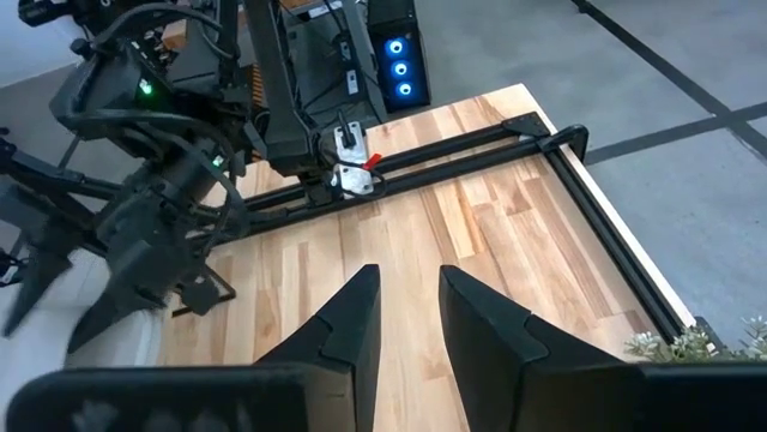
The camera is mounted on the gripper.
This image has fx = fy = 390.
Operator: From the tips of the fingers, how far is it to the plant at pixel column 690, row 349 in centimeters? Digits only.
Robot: 26.5
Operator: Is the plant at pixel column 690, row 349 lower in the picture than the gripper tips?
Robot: yes
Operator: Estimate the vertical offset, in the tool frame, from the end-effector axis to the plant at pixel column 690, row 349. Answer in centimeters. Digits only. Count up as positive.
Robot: -12.5
